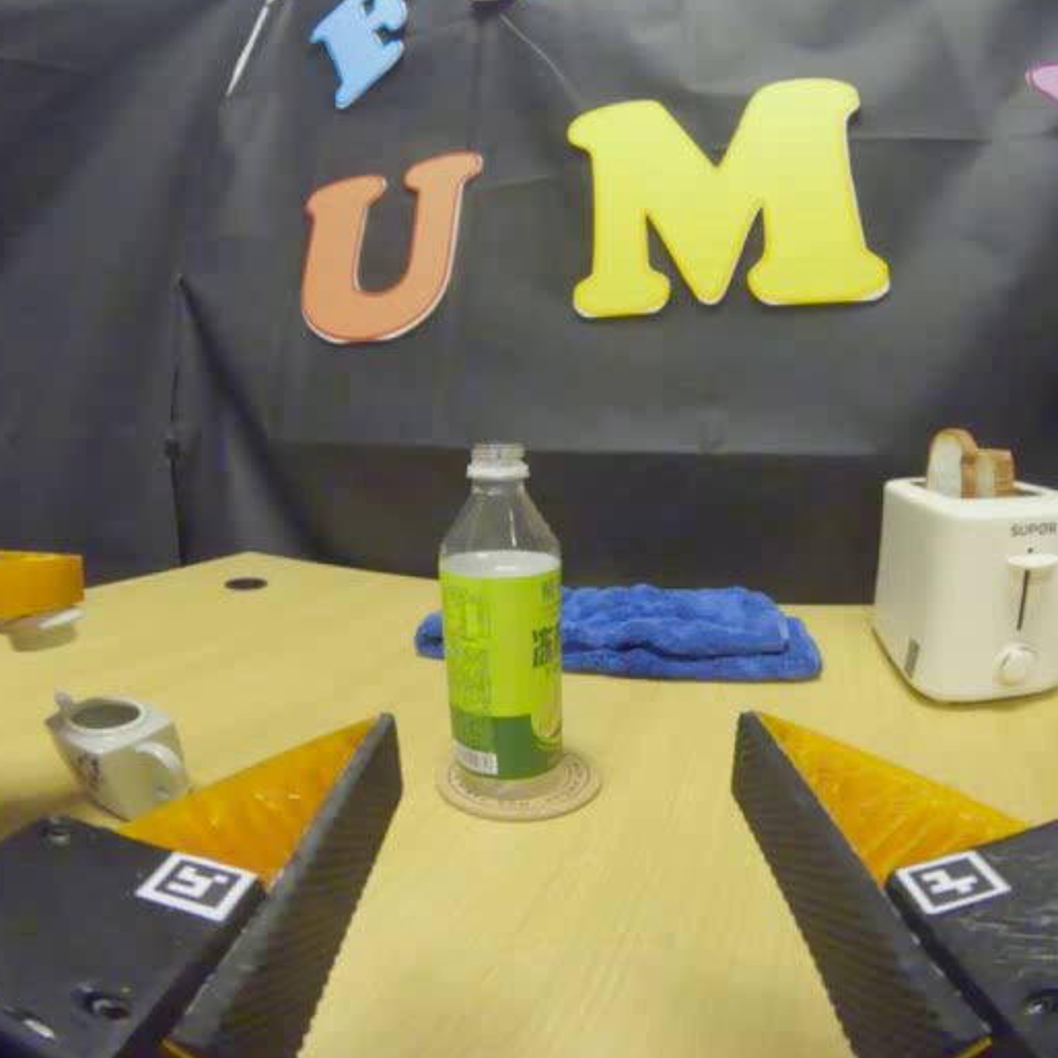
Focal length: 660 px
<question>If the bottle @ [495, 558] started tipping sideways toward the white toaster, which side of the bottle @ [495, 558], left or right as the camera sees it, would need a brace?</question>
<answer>right</answer>
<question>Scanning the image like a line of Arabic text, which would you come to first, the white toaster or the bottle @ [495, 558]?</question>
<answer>the white toaster</answer>
